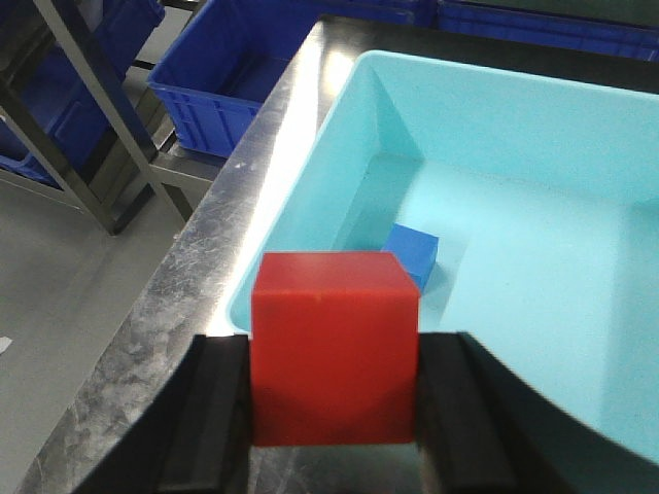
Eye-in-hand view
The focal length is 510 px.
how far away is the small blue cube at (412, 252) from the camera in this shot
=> 35.3 cm
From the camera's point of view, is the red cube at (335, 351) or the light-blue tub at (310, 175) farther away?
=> the light-blue tub
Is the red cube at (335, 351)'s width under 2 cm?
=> nope
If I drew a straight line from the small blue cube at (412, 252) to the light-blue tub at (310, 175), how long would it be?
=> 8.9 cm
